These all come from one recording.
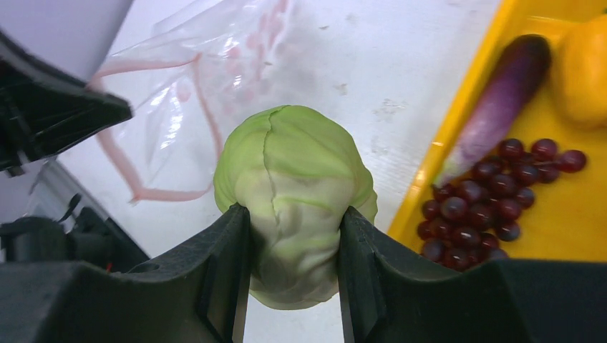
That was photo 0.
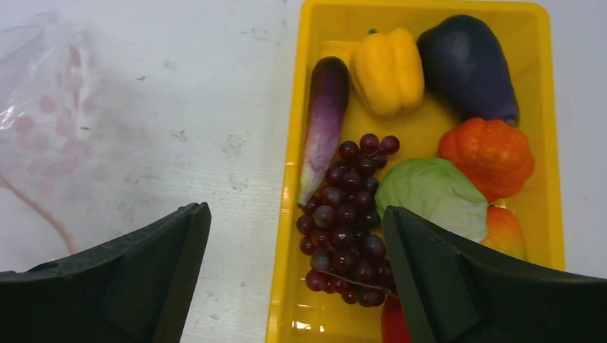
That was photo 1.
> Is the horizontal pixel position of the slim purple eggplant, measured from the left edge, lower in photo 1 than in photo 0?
Yes.
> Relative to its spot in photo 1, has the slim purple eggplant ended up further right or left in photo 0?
Right.
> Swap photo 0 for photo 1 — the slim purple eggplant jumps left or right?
Left.
